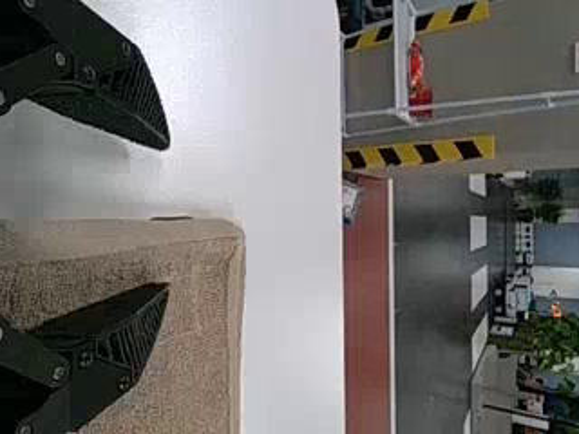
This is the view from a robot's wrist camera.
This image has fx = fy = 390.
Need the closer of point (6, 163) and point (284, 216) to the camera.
Point (6, 163) is the nearer one.
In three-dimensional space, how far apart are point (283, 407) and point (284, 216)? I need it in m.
0.15 m or so.
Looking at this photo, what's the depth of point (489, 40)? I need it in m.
Its depth is about 1.68 m.
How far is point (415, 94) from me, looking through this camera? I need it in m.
Looks like 1.69 m.
